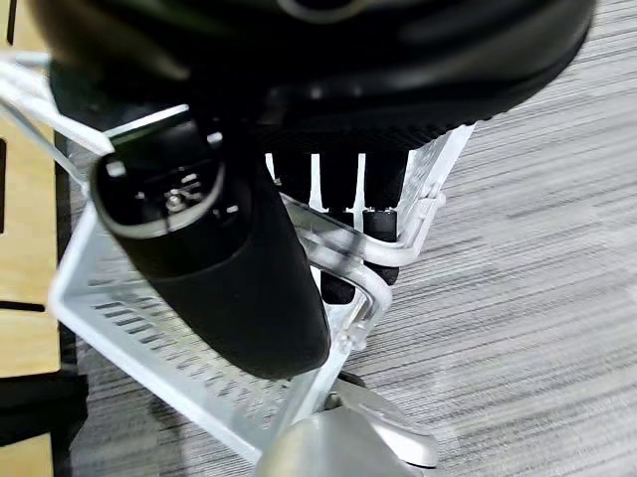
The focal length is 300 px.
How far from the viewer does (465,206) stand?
0.675 m

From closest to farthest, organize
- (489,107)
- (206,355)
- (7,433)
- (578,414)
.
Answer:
(489,107)
(206,355)
(7,433)
(578,414)

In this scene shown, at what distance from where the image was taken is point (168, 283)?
0.201 feet

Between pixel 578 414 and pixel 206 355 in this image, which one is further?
pixel 578 414

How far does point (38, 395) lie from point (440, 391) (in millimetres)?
704

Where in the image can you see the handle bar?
(343, 260)

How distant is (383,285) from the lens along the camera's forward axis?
123 millimetres

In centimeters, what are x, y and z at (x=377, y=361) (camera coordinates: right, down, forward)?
(11.8, 22.2, 58.9)

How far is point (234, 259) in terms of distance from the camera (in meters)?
0.060

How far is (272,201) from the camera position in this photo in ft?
0.211

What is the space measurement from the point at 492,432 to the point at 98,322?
0.638m

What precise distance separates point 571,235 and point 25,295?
1068 millimetres

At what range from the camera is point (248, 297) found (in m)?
0.069

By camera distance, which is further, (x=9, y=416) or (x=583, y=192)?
(x=583, y=192)

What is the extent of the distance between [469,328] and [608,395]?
266 mm

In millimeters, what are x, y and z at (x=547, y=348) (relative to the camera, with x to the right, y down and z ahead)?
(443, 193, 578)

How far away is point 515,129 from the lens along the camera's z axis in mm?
726

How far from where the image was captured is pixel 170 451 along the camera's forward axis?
22.06 inches
